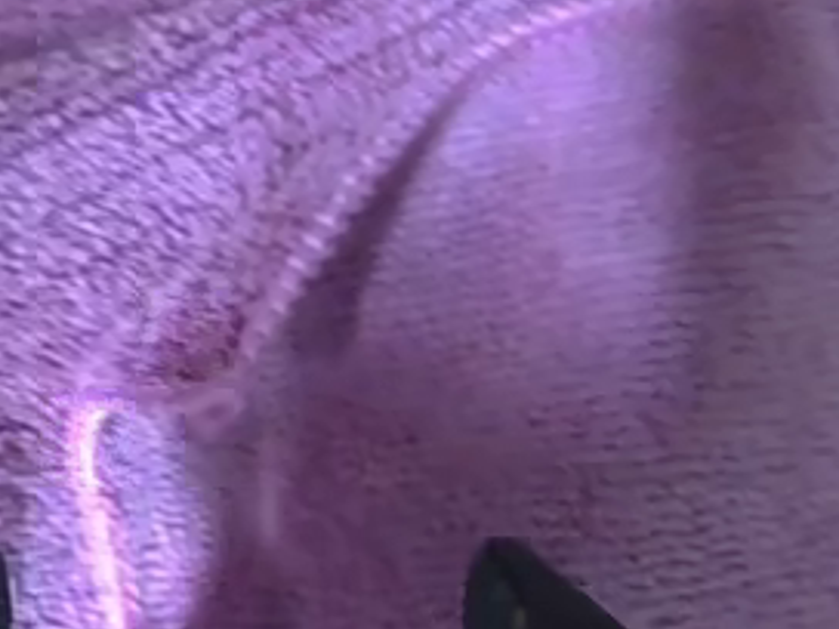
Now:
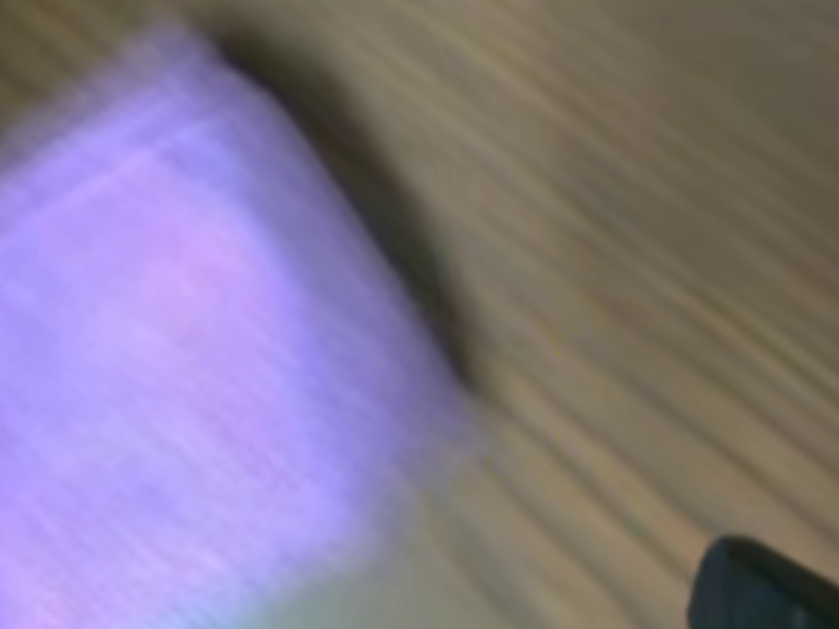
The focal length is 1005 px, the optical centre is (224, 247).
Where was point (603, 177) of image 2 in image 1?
out of view
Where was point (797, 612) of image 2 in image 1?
on the gripper
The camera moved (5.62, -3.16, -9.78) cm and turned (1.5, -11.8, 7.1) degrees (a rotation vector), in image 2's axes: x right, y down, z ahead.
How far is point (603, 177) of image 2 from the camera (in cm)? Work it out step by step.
Match in image 1: out of view, so can't triangulate
Depth by eye ≈ 24.2 cm
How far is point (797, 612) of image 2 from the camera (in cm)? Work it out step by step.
Match in image 1: it moves with the camera, so can't triangulate
Depth by eye ≈ 7.8 cm
